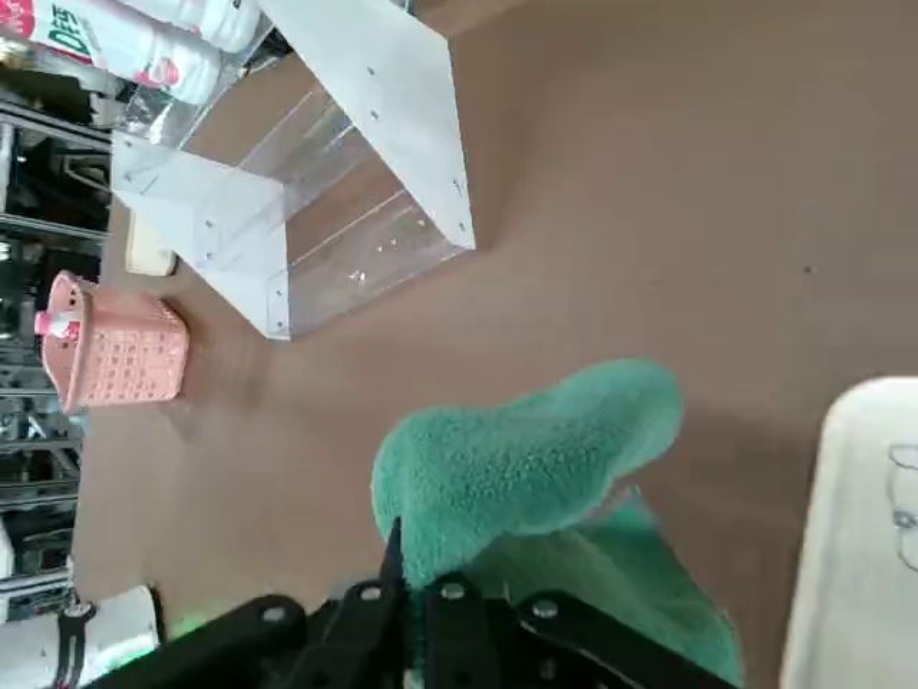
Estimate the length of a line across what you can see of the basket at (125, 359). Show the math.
Actual span ≈ 20.2 cm
Opposite edges: (107, 404), (122, 293)
Span in the image = √((122 − 107)² + (404 − 293)²) = 112 px
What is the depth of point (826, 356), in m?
0.32
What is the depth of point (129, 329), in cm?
90.9
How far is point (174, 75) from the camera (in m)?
0.48
